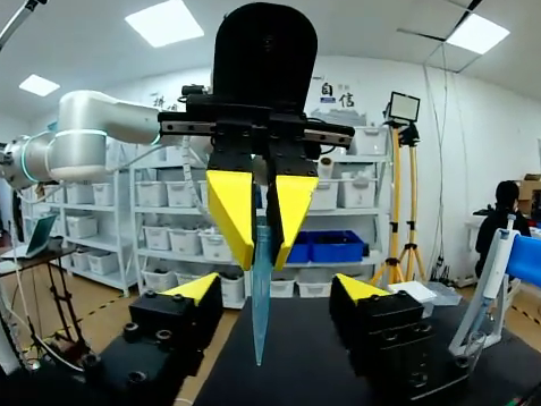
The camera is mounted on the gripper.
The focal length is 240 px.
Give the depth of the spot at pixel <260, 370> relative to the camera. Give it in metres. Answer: 0.39 meters.
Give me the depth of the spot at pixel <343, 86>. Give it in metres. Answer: 2.28 meters.
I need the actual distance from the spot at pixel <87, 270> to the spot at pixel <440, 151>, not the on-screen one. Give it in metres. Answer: 4.47 meters.
